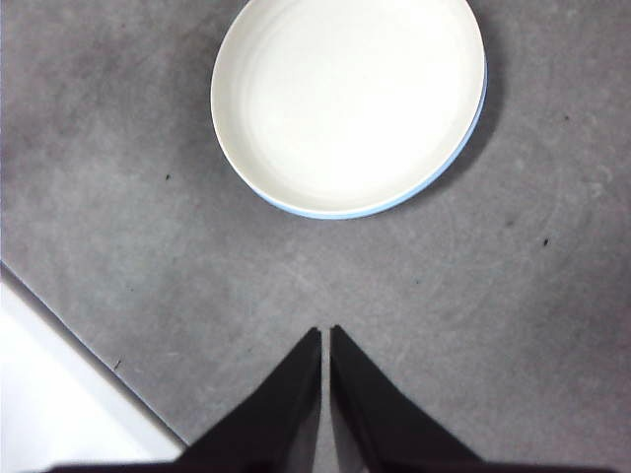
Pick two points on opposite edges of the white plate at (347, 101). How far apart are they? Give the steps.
Physical size ≈ 20.2 cm
Opposite edges: (211, 109), (480, 109)
Size in the image = 480 - 211 = 269 px
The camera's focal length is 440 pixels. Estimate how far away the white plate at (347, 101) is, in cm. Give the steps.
Depth = focal length × physical size / size in the image = 440 × 20.2 / 269 = 33.0 cm
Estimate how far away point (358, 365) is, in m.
0.10
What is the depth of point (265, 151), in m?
0.35
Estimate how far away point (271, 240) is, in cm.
34.8
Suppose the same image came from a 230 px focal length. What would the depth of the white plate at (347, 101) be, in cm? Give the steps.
Depth = focal length × physical size / size in the image = 230 × 20.2 / 269 = 17.3 cm
